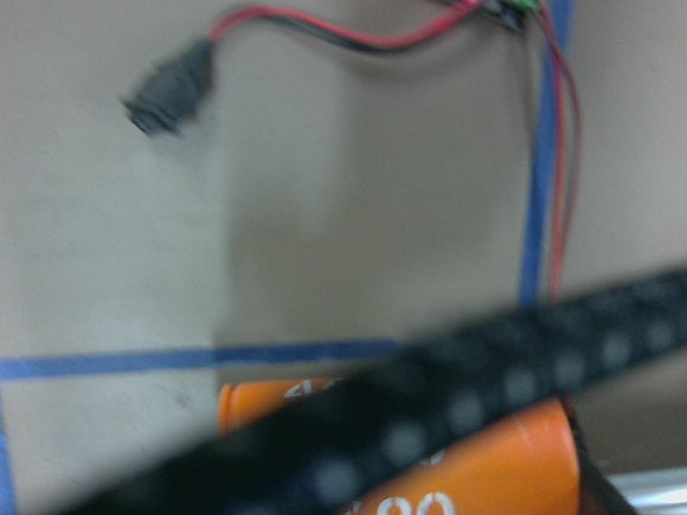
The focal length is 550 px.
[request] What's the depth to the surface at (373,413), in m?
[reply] Looking through the camera, the surface at (373,413) is about 0.13 m away.
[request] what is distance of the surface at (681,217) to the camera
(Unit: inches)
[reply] In this image, the depth of the surface at (681,217) is roughly 10 in.
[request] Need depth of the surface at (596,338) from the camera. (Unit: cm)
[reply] The distance from the camera to the surface at (596,338) is 15 cm.
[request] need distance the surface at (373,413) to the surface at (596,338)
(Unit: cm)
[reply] The surface at (596,338) lies at a distance from the surface at (373,413) of about 7 cm.
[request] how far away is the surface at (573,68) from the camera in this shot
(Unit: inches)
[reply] From the lens, the surface at (573,68) is about 9 in away.
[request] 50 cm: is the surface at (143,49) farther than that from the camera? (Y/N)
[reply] N
